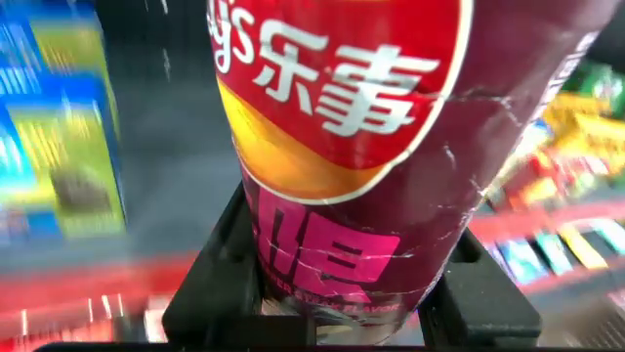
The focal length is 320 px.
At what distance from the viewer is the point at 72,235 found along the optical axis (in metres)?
0.281

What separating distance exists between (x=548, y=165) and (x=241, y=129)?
466 mm

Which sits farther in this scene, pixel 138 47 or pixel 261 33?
pixel 138 47

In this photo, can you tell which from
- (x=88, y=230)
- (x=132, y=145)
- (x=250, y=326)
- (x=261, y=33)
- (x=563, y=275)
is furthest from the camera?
(x=563, y=275)

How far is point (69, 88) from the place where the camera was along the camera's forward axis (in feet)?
0.710

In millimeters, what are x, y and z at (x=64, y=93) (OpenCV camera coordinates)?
(-161, -52, 212)

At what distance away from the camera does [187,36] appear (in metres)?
0.431

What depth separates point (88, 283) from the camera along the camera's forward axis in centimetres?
27.0

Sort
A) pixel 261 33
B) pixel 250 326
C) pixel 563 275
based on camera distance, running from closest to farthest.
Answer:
pixel 261 33 < pixel 250 326 < pixel 563 275

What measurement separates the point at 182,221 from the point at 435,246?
299 millimetres

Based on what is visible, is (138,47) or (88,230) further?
(138,47)

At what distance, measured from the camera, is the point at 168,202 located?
0.332 meters

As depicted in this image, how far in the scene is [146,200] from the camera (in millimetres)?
327

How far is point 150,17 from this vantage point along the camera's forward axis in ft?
1.317

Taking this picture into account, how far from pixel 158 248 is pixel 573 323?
58.6 cm

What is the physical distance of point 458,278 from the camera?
8.1 cm

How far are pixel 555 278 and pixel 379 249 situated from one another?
1103 mm

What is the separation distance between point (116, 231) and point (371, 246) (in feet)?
0.990

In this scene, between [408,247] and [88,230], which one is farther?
[88,230]

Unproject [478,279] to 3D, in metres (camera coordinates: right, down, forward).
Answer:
(0.042, 0.027, 0.081)

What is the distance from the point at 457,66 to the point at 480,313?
58 mm

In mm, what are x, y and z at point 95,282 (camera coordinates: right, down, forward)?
(-181, 93, 272)

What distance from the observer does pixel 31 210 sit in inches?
9.91
